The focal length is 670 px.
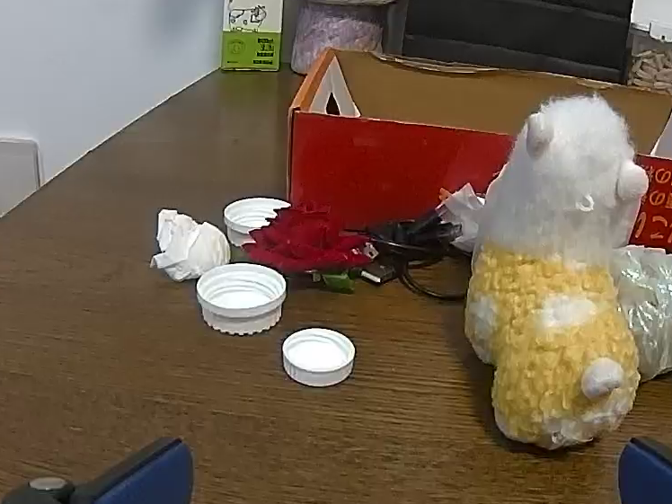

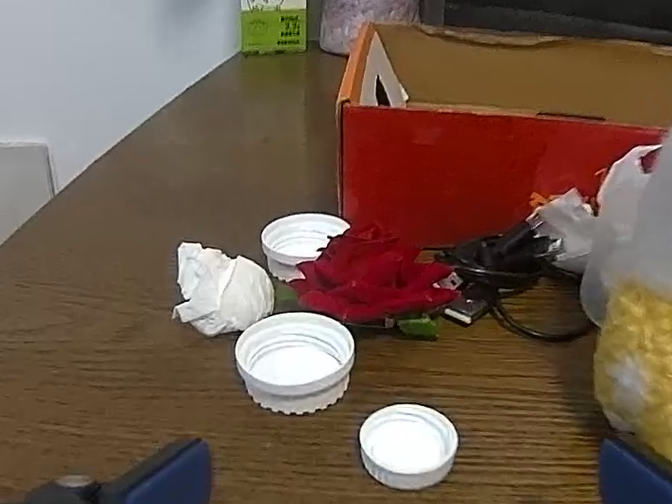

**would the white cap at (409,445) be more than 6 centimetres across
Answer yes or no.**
No.

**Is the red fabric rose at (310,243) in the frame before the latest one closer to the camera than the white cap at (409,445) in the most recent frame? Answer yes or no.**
No.

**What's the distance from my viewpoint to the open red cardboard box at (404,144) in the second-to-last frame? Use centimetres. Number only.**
37

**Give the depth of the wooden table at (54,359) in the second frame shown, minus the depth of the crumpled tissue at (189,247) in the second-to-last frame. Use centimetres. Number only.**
-9

